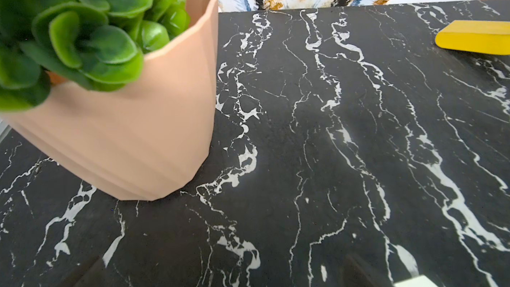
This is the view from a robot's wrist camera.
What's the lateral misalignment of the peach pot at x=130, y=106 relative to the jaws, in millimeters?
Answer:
My estimate is 41 mm to the left.
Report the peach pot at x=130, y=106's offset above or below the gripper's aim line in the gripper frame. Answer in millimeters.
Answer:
Move 50 mm up.
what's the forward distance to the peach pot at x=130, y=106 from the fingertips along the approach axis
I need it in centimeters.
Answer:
Something like 3.5 cm.
